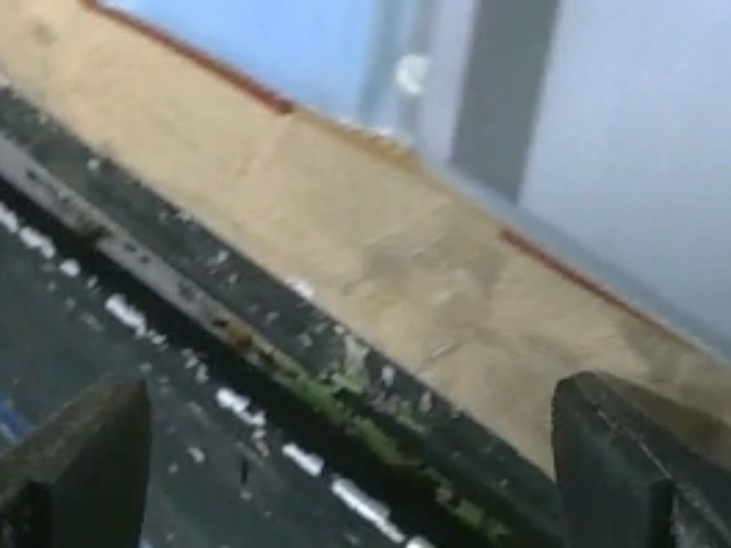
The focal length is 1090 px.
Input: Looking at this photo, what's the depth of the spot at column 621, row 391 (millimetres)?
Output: 146 mm
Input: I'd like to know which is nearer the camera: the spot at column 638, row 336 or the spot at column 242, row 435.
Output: The spot at column 638, row 336
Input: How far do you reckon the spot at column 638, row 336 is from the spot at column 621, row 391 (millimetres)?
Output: 9 mm
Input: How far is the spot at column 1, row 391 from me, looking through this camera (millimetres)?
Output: 285 mm
